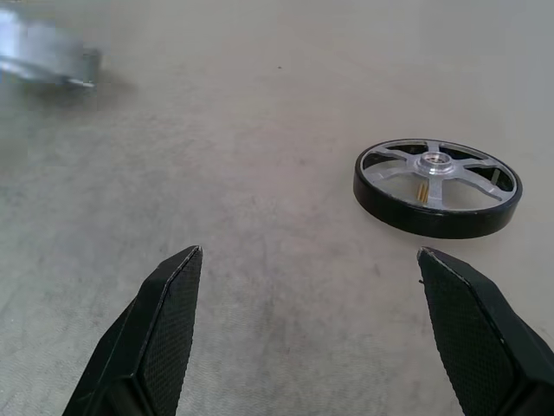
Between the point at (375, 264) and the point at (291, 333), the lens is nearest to the point at (291, 333).
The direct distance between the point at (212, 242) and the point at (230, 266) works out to 0.02 metres.
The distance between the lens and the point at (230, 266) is 0.17 metres.
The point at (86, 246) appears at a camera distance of 0.17 metres.
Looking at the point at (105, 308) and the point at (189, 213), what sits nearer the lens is the point at (105, 308).
